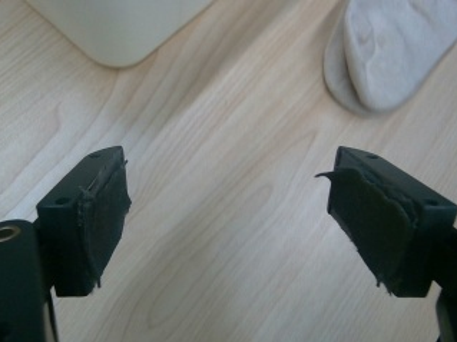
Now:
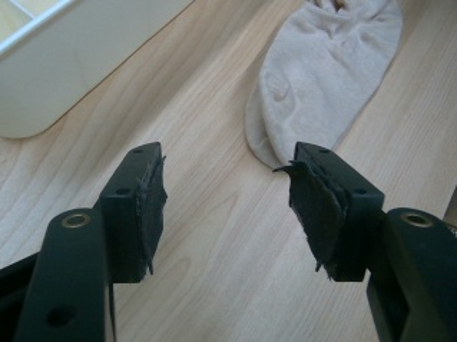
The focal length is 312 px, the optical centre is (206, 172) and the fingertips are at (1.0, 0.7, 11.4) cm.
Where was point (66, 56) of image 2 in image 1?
out of view
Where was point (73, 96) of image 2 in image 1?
[167, 31]
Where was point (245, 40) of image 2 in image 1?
out of view
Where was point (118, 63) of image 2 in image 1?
[206, 5]
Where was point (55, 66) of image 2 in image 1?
out of view
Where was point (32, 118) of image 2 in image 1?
[127, 50]
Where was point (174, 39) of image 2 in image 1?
out of view
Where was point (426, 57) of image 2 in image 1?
out of view
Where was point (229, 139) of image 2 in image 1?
[308, 80]
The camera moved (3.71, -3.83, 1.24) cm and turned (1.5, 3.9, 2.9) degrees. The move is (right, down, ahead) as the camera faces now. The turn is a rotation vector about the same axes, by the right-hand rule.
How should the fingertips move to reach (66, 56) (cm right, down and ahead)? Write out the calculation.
Same point in image 1: out of view, so can't triangulate
Depth by eye ≈ 15.5 cm
Right of the camera = (x - centre x) · depth / focal length = (66 - 206) · 15.5 / 312 = -7.0 cm
Down from the camera = (y - centre y) · depth / focal length = (56 - 172) · 15.5 / 312 = -5.8 cm
From the fingertips = (right, down, depth) - fingertips = (-7.0, -5.8, 15.5) - (1.0, 0.7, 11.4) = (-8.0, -6.5, 4.1) cm
Between the fingers? no
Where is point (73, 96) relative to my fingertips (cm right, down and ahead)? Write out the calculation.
Same point in image 1: (167, 31)
Lens distortion: small
With the camera's turn undone = (167, 31) rotated by (-1.5, -3.9, -2.9) degrees = (139, 42)
Parallax in x = 139 - 73 = 66 px
Pixels from centre = 139 - 206 = -67 px
Depth = (focal length · move right - pixels from centre · move ahead) / parallax = (312 · 3.71 - (-67) · 1.24) / 66 = (1157.52 - (-83.08)) / 66 = 1240.6 / 66 = 18.8 cm
Right of the camera = (x - centre x) · depth / focal length = (73 - 206) · 18.8 / 312 = -8.0 cm
Down from the camera = (y - centre y) · depth / focal length = (96 - 172) · 18.8 / 312 = -4.6 cm
From the fingertips = (right, down, depth) - fingertips = (-8.0, -4.6, 18.8) - (1.0, 0.7, 11.4) = (-9.0, -5.3, 7.4) cm
Between the fingers? no
